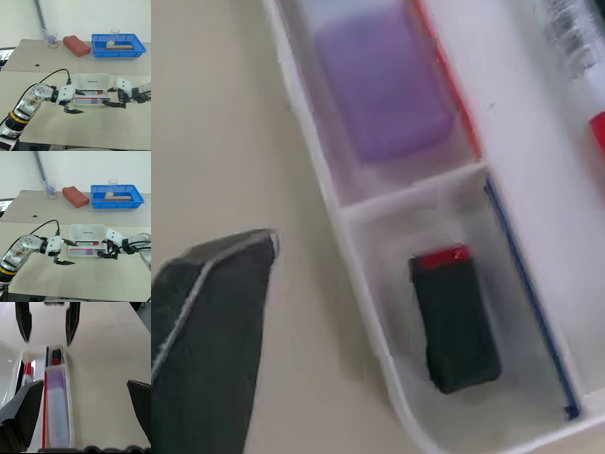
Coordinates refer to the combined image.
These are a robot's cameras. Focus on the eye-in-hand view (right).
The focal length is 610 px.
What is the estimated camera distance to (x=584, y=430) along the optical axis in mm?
134

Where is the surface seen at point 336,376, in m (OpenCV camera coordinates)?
(-0.009, 0.035, 0.144)

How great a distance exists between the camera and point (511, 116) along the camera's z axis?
154 millimetres

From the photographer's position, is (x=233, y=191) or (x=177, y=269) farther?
(x=233, y=191)

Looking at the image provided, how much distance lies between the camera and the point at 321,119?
15.8 centimetres

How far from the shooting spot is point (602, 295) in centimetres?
14.2

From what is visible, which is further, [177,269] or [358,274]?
[358,274]

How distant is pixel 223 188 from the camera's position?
15.7 centimetres

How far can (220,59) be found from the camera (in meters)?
0.165

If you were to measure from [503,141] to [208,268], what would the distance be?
0.318ft

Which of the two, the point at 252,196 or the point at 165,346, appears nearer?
the point at 165,346

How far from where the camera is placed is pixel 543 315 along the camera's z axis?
138 mm

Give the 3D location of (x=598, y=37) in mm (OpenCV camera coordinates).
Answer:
(57, -49, 149)

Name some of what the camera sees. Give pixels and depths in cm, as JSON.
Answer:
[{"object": "purple marker", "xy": [353, 19], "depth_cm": 15.5}, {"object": "red marker", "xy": [567, 19], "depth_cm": 15.3}]

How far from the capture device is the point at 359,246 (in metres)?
0.151

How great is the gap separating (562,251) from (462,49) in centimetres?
6.1

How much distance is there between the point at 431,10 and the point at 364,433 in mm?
110
